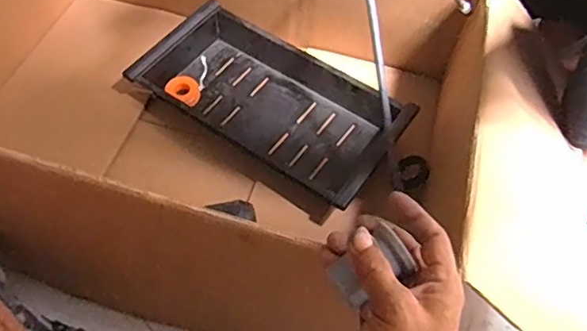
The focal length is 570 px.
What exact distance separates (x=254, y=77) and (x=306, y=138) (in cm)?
14.6

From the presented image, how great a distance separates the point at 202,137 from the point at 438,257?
491mm

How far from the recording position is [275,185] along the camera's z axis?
0.810 metres

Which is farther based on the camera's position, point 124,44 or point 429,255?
point 124,44

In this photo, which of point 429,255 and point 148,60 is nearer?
point 429,255

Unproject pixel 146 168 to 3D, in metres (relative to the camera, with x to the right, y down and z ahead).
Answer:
(-0.210, 0.004, 0.815)

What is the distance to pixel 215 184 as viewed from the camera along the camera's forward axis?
0.811m

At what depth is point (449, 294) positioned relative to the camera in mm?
417

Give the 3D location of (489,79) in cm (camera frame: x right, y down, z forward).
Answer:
(21.8, -9.6, 63.6)

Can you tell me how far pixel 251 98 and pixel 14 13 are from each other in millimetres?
390

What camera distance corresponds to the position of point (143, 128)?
0.847 metres

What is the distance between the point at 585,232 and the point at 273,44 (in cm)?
52.6

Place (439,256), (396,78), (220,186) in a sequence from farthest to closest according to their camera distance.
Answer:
(396,78) → (220,186) → (439,256)

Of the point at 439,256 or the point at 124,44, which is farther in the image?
the point at 124,44

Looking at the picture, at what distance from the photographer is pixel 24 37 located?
904 mm

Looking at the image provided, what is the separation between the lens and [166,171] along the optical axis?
816 mm

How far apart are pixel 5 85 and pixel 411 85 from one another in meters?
0.635

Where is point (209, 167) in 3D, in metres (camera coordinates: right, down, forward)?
(-0.122, 0.001, 0.827)

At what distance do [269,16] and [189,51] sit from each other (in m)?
0.144

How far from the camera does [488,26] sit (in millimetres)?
676

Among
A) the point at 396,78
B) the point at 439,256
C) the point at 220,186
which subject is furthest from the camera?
the point at 396,78

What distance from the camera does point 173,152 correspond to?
83.5 centimetres

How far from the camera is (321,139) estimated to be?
2.791 ft
